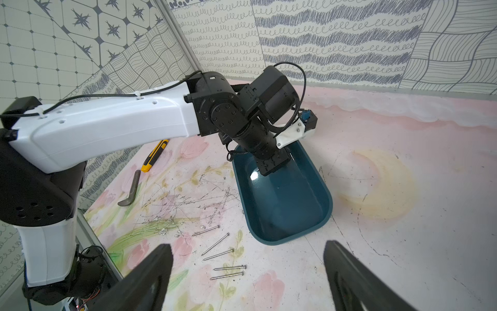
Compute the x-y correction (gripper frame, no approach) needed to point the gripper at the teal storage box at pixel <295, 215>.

Right by 0.105 m, then down by 0.193 m

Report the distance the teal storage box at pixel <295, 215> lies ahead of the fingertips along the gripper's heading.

About 0.217 m

